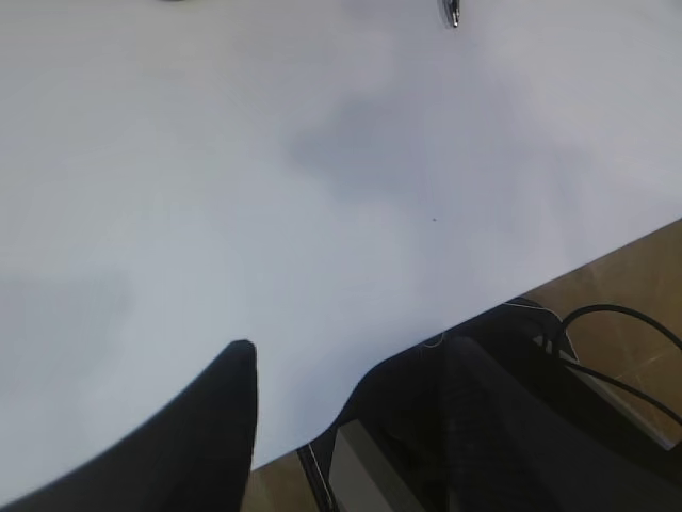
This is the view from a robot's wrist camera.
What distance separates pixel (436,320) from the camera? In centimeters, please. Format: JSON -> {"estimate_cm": 34.1}
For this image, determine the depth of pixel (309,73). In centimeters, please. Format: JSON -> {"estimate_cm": 34.7}
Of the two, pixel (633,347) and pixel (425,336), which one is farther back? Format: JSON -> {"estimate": "pixel (633,347)"}
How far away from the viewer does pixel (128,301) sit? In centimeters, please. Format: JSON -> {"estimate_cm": 31.5}
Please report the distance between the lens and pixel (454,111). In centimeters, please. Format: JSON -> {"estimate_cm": 35.8}
